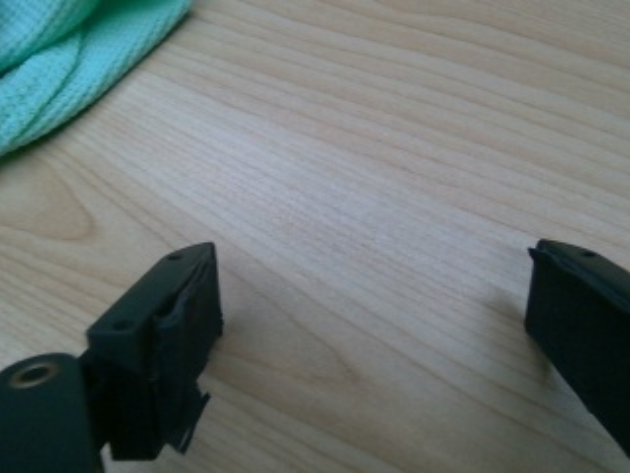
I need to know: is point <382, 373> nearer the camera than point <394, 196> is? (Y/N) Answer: Y
